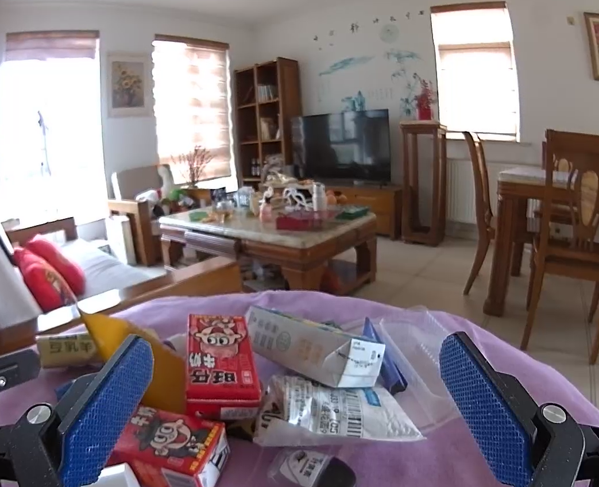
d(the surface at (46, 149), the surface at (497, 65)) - 444.0 cm.
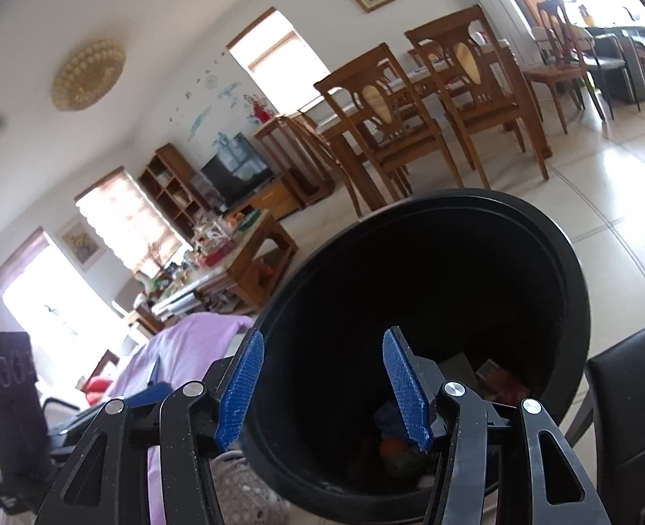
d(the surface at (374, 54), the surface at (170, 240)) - 417.7 cm.
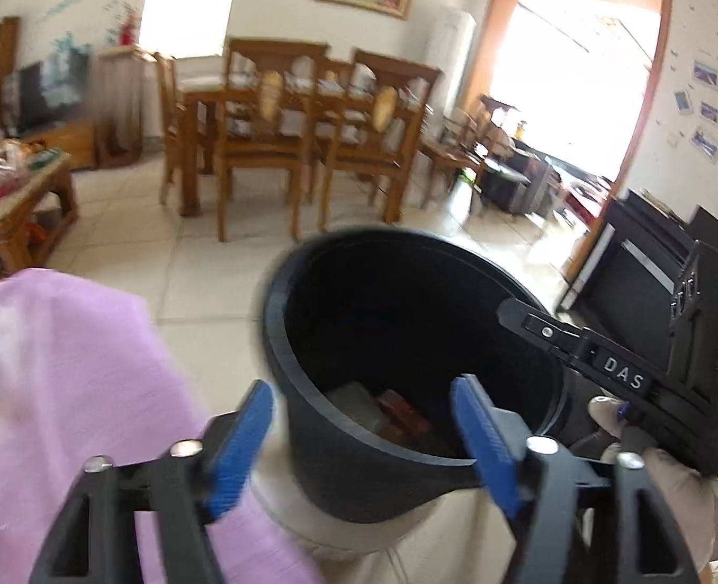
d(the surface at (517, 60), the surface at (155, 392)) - 432.9 cm.
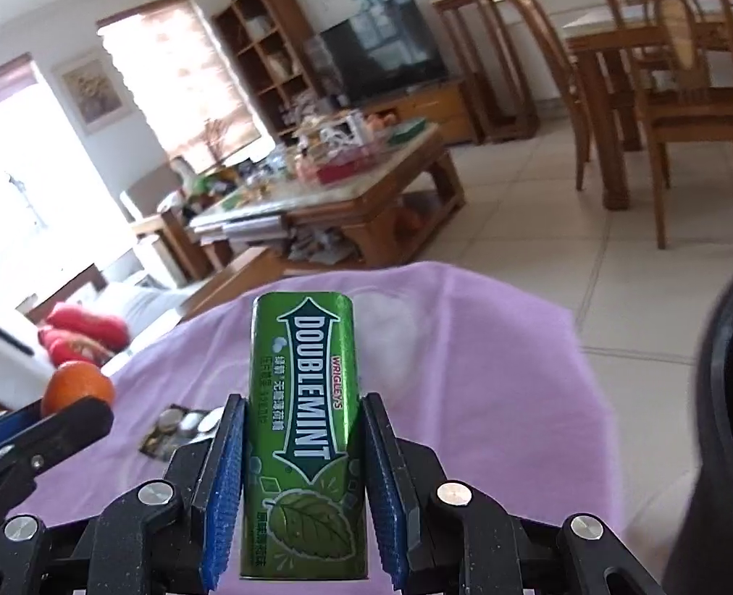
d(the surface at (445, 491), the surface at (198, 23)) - 490.4 cm.
